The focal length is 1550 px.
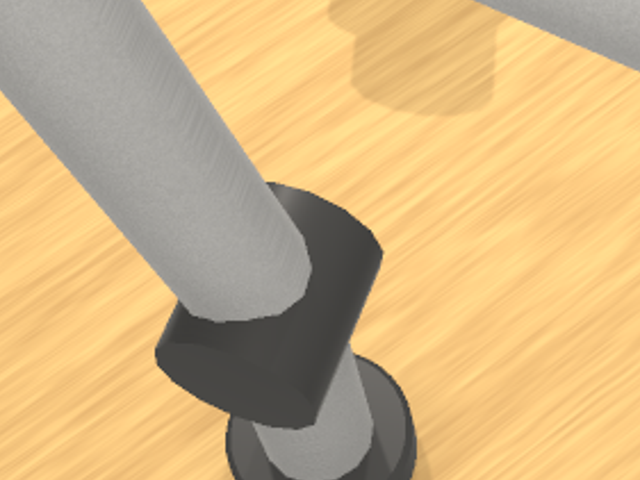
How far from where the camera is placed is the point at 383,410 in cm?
91.8

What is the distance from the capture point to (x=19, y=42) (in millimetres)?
579

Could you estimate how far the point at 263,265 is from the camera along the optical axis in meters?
0.712

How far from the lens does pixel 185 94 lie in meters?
0.643

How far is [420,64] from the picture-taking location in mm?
1083

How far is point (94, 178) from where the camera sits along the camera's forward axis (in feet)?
2.119

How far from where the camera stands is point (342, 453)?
878 mm
